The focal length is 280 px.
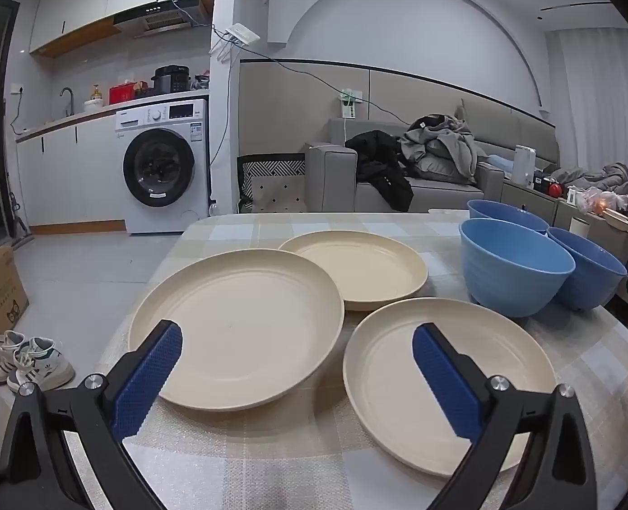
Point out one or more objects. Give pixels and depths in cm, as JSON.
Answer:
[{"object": "pale checked woven cloth", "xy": [285, 469], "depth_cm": 15.6}]

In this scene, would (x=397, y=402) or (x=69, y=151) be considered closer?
(x=397, y=402)

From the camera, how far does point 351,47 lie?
6.525 feet

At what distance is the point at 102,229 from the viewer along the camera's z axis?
198.1 centimetres

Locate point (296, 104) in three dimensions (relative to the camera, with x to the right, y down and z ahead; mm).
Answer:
(-139, -1318, 2178)

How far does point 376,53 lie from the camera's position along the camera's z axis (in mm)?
2018

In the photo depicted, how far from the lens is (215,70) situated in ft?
5.084

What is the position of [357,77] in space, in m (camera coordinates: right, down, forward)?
(0.419, -1.585, 2.104)

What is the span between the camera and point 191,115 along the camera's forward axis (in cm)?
166.7

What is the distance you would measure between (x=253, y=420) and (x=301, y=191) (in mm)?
2403

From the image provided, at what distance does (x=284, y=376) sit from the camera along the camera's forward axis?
0.241 m

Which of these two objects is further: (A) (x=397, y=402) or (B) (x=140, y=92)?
(B) (x=140, y=92)

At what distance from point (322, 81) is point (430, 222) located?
2015 mm

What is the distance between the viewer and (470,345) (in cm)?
25.1

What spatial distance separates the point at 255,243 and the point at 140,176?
6.033ft

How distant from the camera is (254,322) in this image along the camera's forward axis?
312mm

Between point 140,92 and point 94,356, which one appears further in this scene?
point 140,92

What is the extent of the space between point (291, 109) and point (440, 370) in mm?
2499
